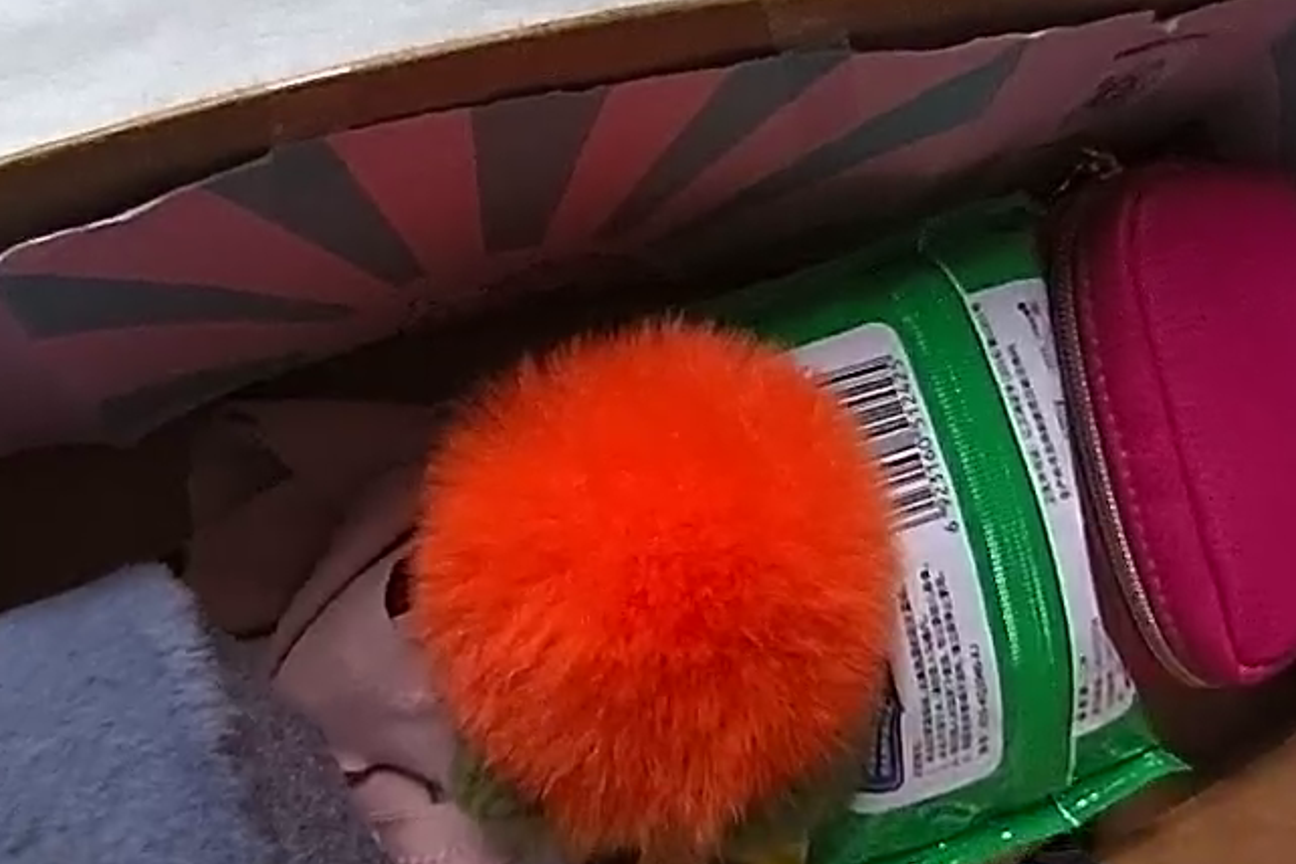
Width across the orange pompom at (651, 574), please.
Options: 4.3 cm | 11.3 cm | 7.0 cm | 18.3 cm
7.0 cm
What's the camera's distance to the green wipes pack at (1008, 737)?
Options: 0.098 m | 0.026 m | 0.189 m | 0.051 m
0.189 m
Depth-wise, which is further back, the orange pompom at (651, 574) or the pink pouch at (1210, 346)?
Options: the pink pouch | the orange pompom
the pink pouch
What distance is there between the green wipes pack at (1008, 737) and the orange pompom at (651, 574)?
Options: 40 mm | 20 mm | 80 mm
80 mm
